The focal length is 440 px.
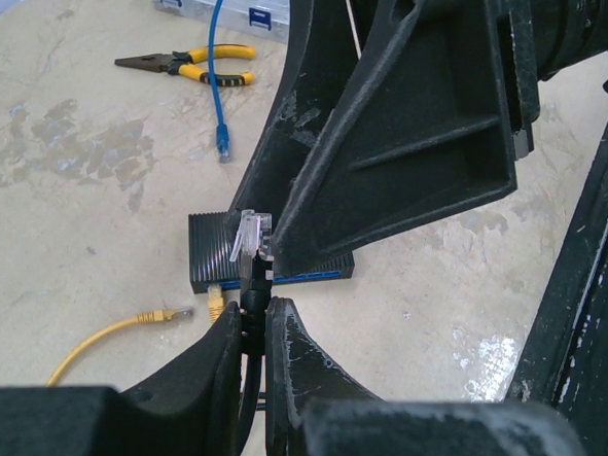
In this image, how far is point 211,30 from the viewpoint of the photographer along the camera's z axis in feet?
1.624

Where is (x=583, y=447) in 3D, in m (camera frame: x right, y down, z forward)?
(0.021, 0.017, 0.034)

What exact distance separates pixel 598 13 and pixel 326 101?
0.356 ft

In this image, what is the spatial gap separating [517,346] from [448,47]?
0.320m

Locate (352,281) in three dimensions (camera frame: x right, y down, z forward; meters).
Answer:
(0.043, 0.048, 0.399)

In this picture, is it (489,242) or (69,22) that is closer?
(489,242)

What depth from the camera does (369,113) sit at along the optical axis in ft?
0.431

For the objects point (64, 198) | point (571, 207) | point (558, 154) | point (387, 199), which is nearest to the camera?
point (387, 199)

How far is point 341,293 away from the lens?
393 mm

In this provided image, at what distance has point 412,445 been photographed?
0.033 m

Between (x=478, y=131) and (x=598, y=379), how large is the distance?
33.1 centimetres

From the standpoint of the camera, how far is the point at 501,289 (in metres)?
0.405

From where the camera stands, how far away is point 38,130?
0.459 meters

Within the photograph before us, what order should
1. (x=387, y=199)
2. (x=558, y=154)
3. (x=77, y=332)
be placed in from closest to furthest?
1. (x=387, y=199)
2. (x=77, y=332)
3. (x=558, y=154)

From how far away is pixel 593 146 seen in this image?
1.616ft

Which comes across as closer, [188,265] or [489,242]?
[188,265]

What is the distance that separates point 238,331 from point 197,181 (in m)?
0.341

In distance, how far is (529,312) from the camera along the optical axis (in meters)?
0.396

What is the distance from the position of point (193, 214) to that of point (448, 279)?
0.237m

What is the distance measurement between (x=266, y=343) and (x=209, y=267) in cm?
25.6

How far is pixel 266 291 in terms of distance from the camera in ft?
0.460

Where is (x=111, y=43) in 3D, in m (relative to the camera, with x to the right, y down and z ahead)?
(-0.234, -0.223, 0.528)

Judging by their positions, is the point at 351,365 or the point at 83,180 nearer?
the point at 351,365
